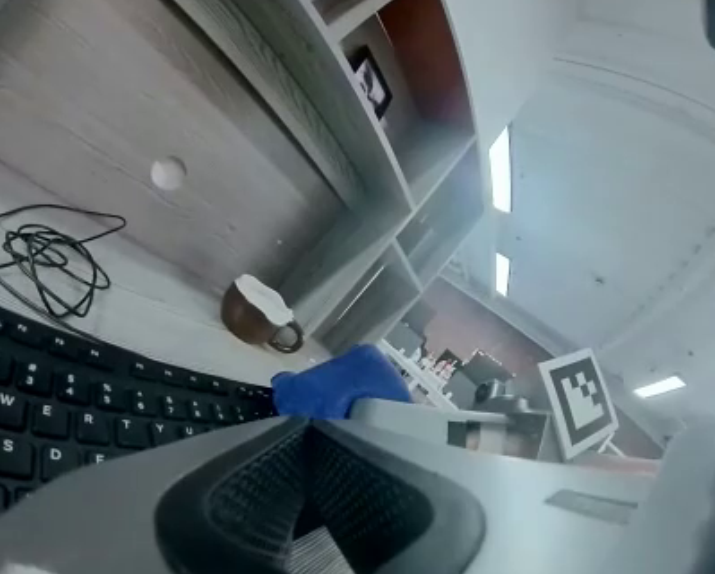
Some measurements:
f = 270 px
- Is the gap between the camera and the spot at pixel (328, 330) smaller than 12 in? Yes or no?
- No.
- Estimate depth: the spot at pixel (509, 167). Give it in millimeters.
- 2014 mm.
